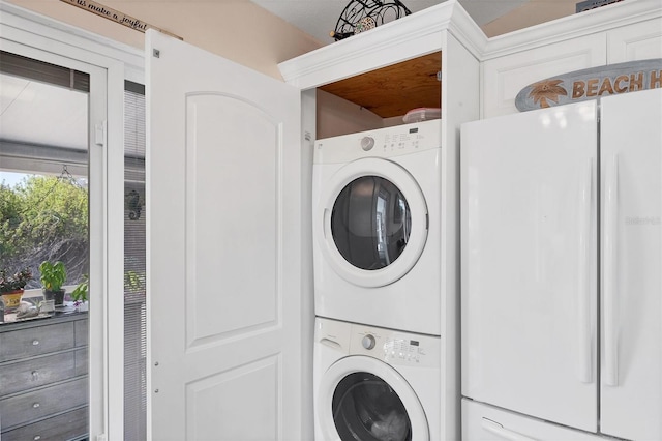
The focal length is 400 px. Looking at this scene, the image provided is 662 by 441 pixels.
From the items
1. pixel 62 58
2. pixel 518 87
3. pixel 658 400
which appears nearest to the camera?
pixel 658 400

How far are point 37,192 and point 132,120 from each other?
1.40 feet

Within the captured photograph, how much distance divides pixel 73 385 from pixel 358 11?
1.99 m

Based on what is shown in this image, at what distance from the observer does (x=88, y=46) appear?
1.41 metres

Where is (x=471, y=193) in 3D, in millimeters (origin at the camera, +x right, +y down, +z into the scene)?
(523, -102, 1500)

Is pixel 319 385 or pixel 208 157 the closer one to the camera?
pixel 208 157

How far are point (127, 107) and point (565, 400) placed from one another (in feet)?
6.16

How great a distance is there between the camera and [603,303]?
1.22 meters

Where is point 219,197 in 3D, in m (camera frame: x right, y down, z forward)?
(-0.42, -0.09, 1.51)

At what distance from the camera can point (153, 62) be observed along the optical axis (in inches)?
50.6

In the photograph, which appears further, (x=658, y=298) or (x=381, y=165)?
(x=381, y=165)

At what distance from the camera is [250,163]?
163 cm

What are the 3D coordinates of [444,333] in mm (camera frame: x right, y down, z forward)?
(422, 422, 1497)

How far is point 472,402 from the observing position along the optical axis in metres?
1.49

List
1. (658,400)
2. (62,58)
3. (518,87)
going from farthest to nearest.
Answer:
(518,87)
(62,58)
(658,400)

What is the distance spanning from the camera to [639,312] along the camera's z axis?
118 cm

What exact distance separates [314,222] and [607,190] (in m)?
1.14

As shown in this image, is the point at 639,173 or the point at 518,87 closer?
the point at 639,173

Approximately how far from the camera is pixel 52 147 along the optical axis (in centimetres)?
140

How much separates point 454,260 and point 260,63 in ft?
4.18

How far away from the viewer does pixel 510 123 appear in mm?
1411

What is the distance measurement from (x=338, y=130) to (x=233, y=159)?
960mm

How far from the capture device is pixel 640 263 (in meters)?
1.19
